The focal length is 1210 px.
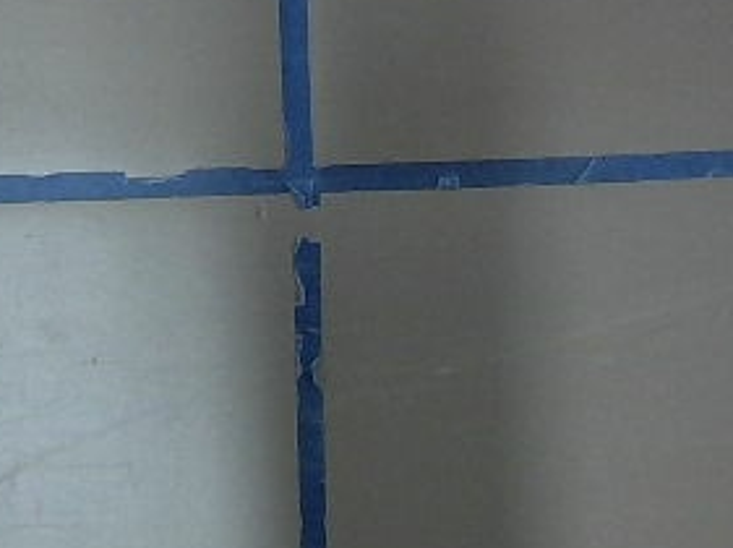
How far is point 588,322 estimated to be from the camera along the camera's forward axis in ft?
1.508

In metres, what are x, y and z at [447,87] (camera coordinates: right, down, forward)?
(0.029, -0.067, 0.435)

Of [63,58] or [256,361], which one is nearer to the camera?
[63,58]

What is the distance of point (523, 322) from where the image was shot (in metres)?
0.457

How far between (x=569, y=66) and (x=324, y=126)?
9.1 cm

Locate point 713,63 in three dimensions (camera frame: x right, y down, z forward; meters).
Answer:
(0.125, -0.076, 0.444)

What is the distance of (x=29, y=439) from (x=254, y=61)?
16.2 cm

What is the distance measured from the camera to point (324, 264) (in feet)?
1.454

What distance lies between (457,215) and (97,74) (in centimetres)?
13.9

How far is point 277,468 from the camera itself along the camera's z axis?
457mm

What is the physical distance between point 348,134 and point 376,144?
0.036 feet

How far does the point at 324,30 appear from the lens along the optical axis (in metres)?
0.425

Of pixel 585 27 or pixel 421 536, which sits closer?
pixel 585 27

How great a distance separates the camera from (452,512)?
0.470 meters

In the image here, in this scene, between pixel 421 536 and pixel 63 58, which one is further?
pixel 421 536

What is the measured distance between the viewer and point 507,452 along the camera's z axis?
46.7cm

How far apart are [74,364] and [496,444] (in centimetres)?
16.2

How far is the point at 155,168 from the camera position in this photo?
42.8 centimetres

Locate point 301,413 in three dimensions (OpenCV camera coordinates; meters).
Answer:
(-0.025, 0.052, 0.454)

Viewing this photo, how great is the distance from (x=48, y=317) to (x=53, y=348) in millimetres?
12

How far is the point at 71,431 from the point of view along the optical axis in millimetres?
445
